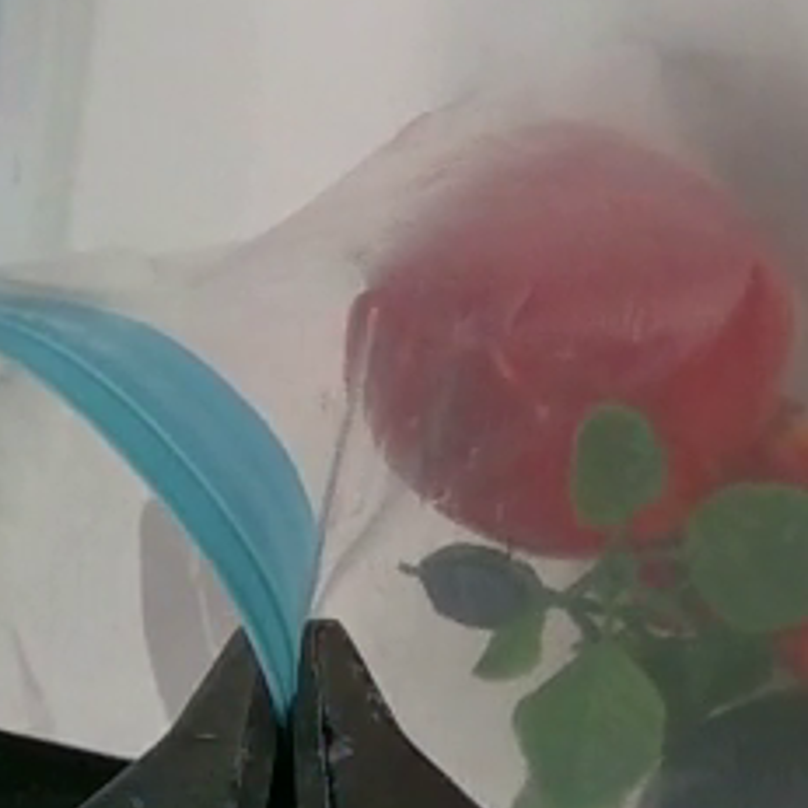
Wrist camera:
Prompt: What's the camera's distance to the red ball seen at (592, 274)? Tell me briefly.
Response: About 11.0 inches from the camera.

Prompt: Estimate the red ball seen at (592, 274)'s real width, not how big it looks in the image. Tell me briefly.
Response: Somewhere near 3.4 inches.

